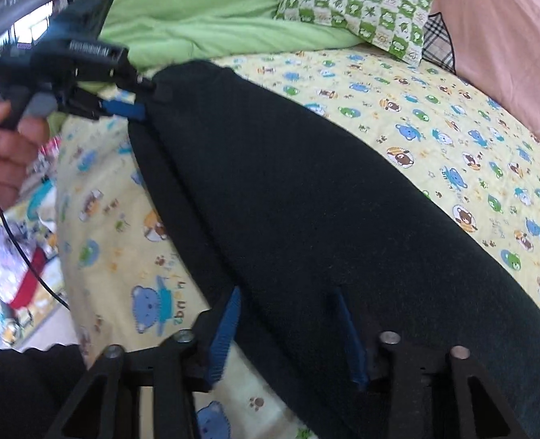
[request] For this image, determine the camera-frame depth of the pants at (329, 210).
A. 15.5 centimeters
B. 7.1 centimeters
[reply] A
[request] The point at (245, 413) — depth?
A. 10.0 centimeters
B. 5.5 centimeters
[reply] A
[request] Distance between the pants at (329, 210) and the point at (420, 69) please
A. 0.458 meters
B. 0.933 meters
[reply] A
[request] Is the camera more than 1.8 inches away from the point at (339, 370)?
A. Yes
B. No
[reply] A
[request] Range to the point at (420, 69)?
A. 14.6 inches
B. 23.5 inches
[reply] A
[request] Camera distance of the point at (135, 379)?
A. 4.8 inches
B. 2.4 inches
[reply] B
